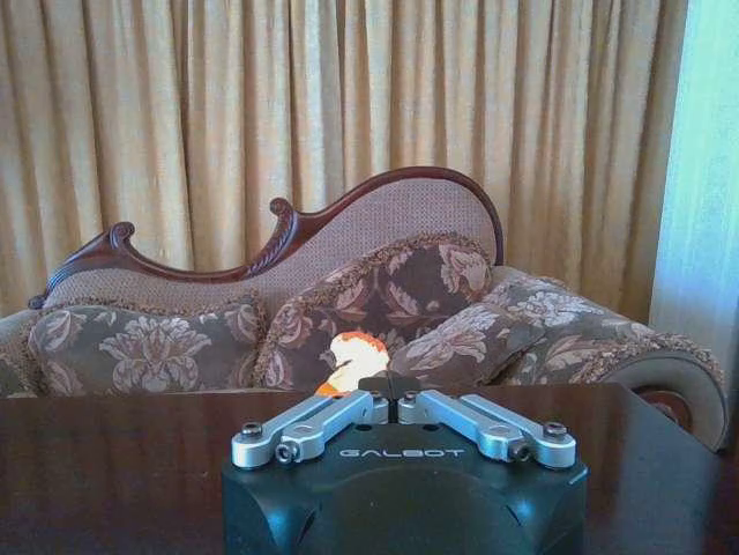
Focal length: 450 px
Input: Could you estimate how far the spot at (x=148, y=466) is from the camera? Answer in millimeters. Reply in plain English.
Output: The spot at (x=148, y=466) appears at a camera distance of 359 mm.
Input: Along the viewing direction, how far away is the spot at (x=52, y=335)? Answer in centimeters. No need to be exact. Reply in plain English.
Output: From where the picture was taken, the spot at (x=52, y=335) is about 133 cm away.
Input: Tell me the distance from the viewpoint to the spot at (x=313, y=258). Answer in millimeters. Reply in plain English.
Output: The spot at (x=313, y=258) appears at a camera distance of 1601 mm.
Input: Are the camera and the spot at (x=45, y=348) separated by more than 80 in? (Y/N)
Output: N
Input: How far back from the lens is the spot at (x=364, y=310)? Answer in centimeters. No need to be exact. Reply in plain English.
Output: In this image, the depth of the spot at (x=364, y=310) is roughly 139 cm.
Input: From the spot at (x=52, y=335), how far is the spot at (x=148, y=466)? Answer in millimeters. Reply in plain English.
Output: In the real scene, the spot at (x=52, y=335) and the spot at (x=148, y=466) are separated by 1225 mm, point to point.
